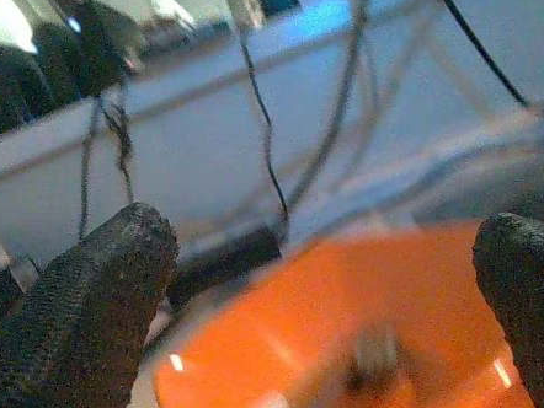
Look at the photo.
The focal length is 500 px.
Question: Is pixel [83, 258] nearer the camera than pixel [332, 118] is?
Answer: yes

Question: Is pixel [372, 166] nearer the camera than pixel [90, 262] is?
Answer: no

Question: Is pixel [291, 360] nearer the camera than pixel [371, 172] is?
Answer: yes

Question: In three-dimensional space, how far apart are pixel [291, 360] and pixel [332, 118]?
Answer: 29.7 cm

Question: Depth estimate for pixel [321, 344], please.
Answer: 31.9 cm

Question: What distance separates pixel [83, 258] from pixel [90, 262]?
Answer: 0.2 cm

